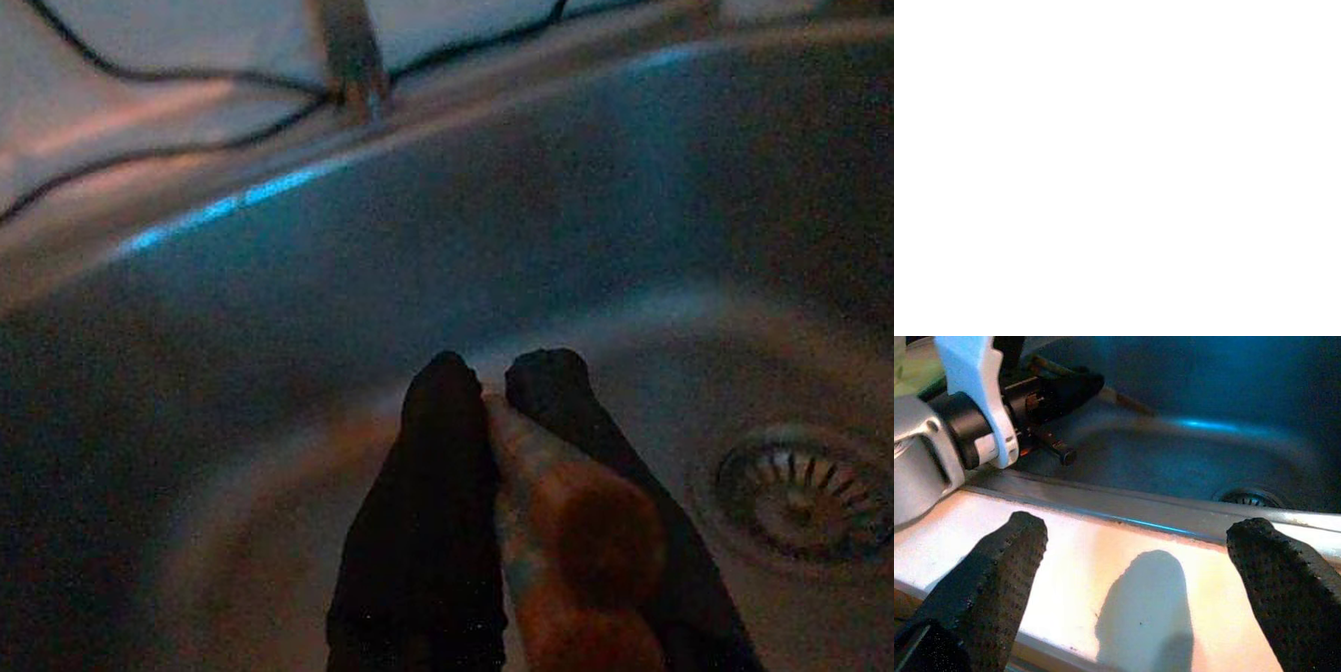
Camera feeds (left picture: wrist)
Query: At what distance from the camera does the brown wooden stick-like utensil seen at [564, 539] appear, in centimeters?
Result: approximately 5.6 centimeters
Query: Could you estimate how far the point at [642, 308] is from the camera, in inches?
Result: approximately 15.3 inches
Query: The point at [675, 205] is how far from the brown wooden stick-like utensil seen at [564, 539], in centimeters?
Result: approximately 34.1 centimeters
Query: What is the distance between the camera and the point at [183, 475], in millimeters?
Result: approximately 327 millimeters
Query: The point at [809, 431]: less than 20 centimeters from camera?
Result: no
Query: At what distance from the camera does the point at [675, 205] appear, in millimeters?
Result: approximately 359 millimeters
